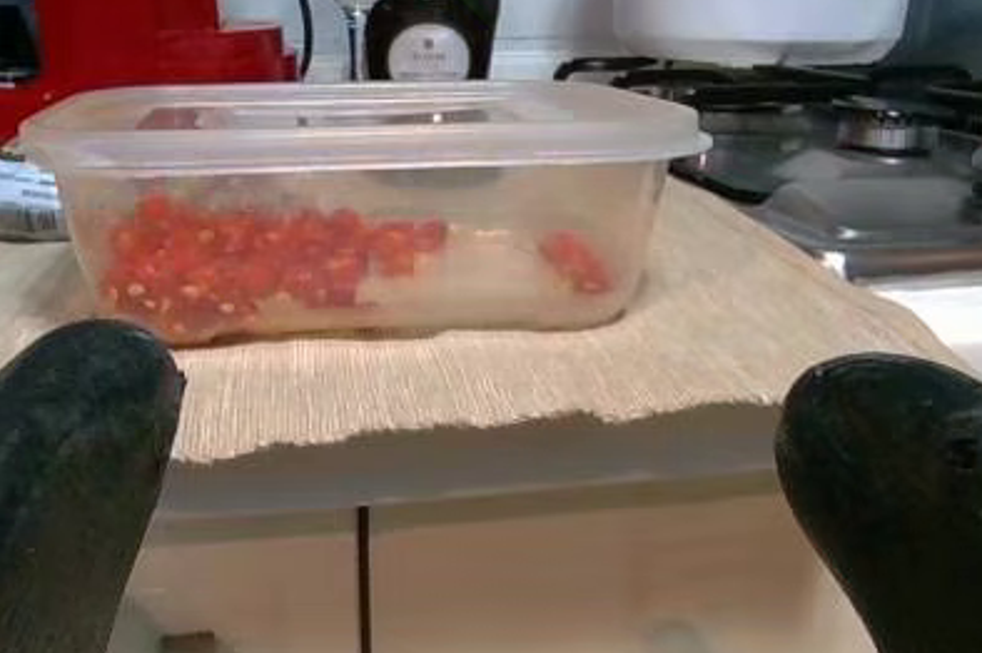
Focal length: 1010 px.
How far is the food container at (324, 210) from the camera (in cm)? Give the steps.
True size ≈ 15.6 cm
Edge pixels: (68, 218), (656, 201)
Size in pixels = sqrt((656 - 68)^2 + (218 - 201)^2) = 588 px
Distance from the camera = focal length * true size / size in pixels = 1010 * 15.6 / 588 = 26.8 cm
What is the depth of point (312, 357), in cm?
26.5
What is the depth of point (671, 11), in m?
0.63
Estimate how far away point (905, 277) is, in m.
0.33
